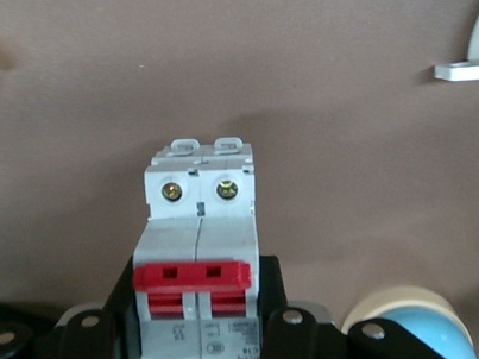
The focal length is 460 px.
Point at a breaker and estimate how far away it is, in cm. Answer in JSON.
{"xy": [200, 228], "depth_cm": 14.5}
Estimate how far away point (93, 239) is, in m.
0.24
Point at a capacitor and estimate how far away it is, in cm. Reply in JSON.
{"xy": [435, 329], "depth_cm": 21.0}
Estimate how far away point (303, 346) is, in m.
0.10
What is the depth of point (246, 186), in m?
0.15
